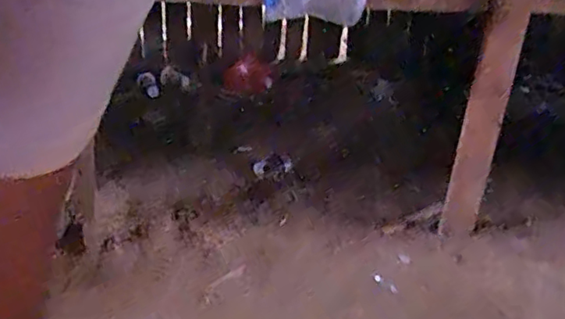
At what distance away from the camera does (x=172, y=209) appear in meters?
1.428

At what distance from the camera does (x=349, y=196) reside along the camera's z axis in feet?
5.029

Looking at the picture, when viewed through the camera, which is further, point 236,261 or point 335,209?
point 335,209

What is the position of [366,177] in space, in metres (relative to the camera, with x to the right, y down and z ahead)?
(0.207, 0.045, 1.517)

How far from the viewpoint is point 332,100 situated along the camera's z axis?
5.353ft

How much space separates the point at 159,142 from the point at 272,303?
1.672ft

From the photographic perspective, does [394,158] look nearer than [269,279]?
No

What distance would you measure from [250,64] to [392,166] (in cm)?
49.2

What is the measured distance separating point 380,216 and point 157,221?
534 mm

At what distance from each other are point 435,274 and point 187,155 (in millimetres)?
650

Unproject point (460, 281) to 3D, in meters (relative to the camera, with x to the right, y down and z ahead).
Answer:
(0.384, 0.265, 1.354)

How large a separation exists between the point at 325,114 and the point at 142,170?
1.711ft

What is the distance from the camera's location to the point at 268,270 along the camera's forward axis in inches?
53.75

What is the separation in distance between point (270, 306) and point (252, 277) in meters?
0.077

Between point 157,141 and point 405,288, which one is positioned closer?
point 405,288

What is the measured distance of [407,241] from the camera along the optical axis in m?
1.432

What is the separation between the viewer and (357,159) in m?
1.533

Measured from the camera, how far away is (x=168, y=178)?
4.852 ft

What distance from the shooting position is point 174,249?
1373 millimetres

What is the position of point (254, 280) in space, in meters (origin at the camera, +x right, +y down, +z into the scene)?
(-0.062, 0.265, 1.335)

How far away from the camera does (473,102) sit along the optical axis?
55.16 inches
